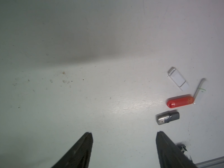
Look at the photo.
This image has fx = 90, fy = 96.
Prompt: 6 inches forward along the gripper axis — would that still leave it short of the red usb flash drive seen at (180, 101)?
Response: no

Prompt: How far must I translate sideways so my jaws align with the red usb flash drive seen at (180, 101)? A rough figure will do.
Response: right by 12 centimetres

